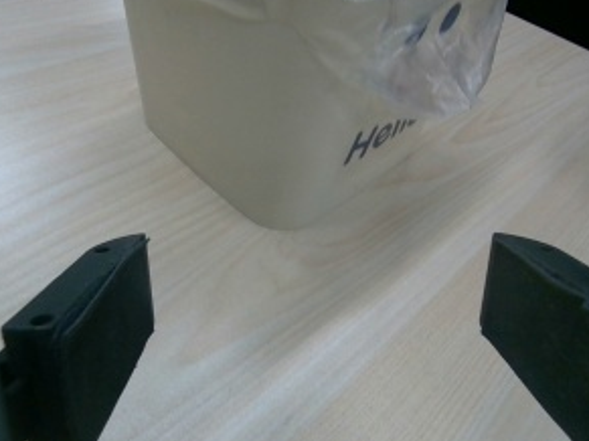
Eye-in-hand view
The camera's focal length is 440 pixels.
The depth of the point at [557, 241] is 272 mm.
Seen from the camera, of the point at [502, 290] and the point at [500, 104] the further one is the point at [500, 104].
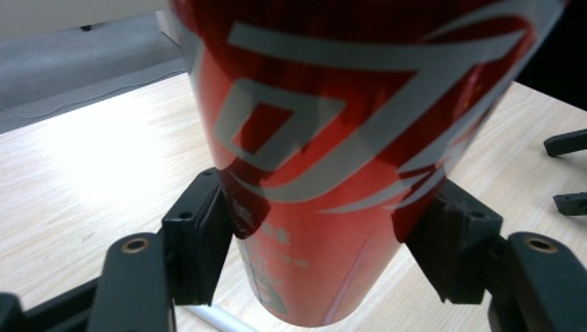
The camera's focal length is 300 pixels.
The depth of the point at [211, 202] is 81 mm.
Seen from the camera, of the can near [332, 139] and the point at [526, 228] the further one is the point at [526, 228].
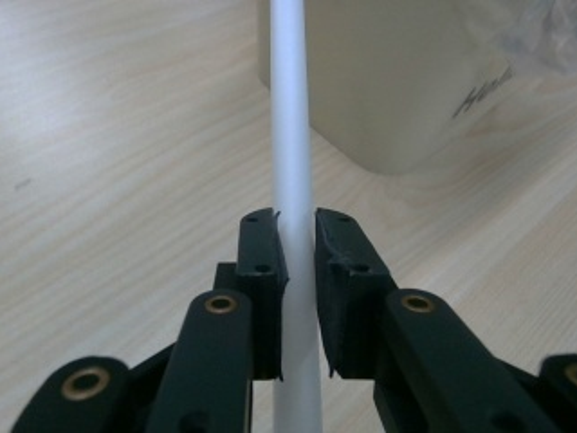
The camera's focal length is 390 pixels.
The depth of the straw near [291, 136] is 115 mm.
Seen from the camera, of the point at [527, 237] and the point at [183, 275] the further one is the point at [527, 237].
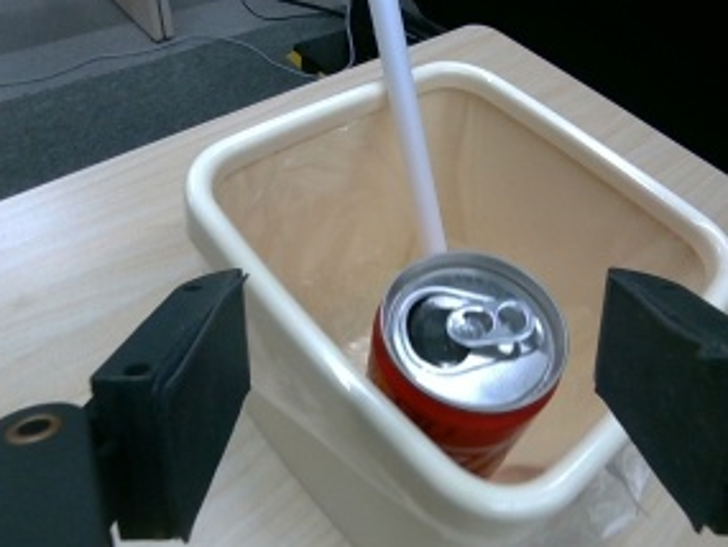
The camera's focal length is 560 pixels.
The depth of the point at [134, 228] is 361 mm.
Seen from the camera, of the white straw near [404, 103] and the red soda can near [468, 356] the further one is the white straw.
